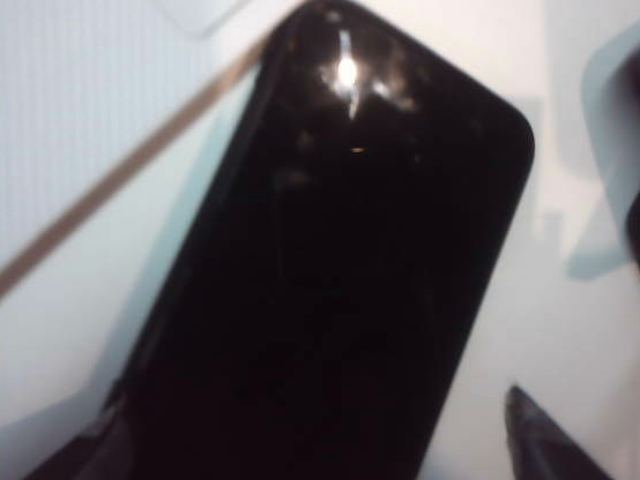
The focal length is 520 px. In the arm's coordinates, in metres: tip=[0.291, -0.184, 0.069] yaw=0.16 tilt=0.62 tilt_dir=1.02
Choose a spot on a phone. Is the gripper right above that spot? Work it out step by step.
Phone: pixel (337, 274)
Spot straight below the gripper: (270, 356)
Error right in the image: about 0.016 m
Error up in the image: about 0.019 m
Image right, in the arm's axes = (cos(yaw), sin(yaw)) = (cos(0.16), sin(0.16)) = (0.987, 0.159)
Image up, in the arm's axes = (-sin(yaw), cos(yaw)) = (-0.159, 0.987)
Move = error right * image right + error up * image up = 0.016 * (0.987, 0.159) + 0.019 * (-0.159, 0.987) = (0.013, 0.021) m
Target = tip + move = (0.291, -0.184) + (0.013, 0.021) = (0.304, -0.163) m
Length of the move = sqrt(0.013^2 + 0.021^2) = 0.025 m
Lined up (within 0.02 m)? 0.025 >= 0.02, so no
